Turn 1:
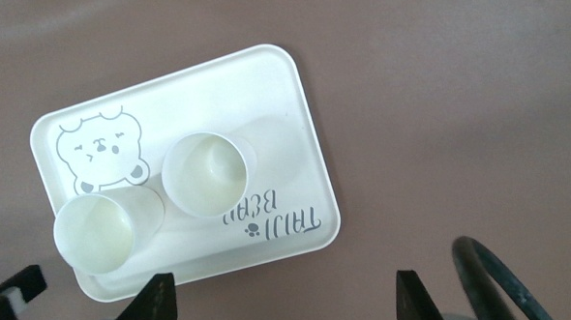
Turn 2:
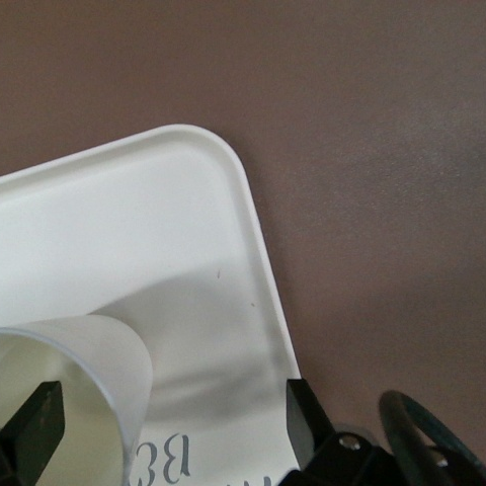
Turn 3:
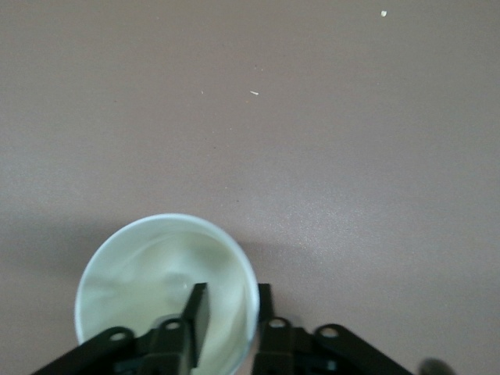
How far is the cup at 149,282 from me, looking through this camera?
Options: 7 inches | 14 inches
7 inches
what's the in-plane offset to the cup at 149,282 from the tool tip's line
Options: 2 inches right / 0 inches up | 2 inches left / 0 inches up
2 inches left / 0 inches up
